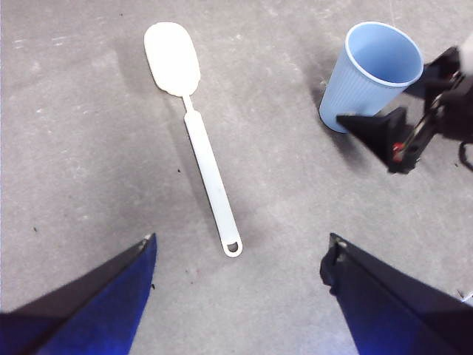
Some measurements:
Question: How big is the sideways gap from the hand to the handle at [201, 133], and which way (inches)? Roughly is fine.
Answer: 2 in to the left, more or less.

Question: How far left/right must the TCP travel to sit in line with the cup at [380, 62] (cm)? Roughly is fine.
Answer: Something like 16 cm to the right.

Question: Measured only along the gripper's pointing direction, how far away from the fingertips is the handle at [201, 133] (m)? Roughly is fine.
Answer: It's 0.26 m.

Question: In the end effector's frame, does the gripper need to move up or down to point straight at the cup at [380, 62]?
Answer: It's up.

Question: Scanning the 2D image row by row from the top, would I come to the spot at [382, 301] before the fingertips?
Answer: No.

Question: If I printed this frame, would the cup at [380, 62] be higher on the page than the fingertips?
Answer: Yes.

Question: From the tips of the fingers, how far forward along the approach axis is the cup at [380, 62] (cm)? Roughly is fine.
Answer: Something like 30 cm.

